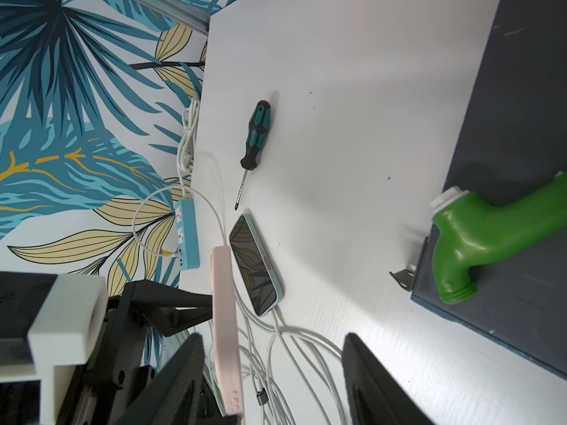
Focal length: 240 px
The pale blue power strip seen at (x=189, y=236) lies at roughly 564 millimetres from the camera.
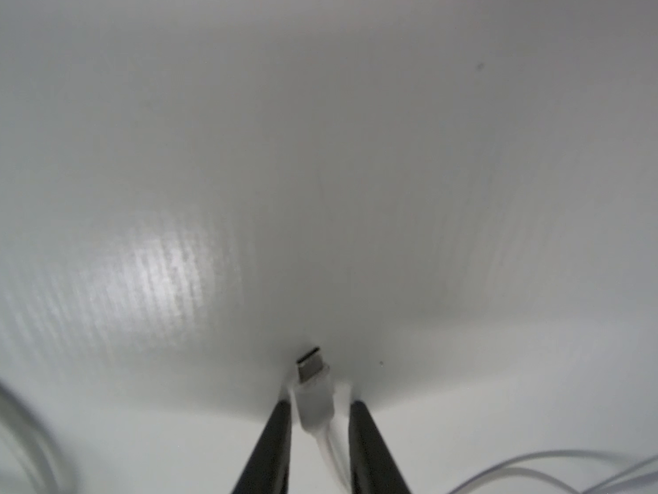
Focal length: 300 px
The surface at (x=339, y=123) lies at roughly 61 millimetres from the camera.
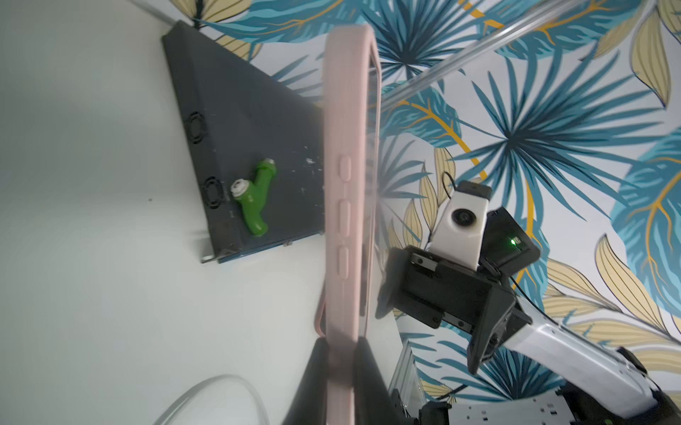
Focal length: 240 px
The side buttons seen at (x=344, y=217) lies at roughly 71 millimetres from the camera.
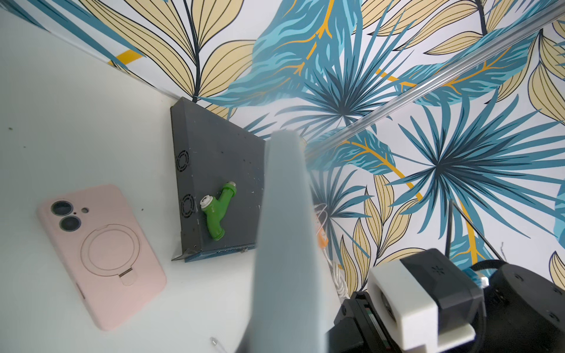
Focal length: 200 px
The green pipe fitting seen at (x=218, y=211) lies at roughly 321 millimetres from the camera.
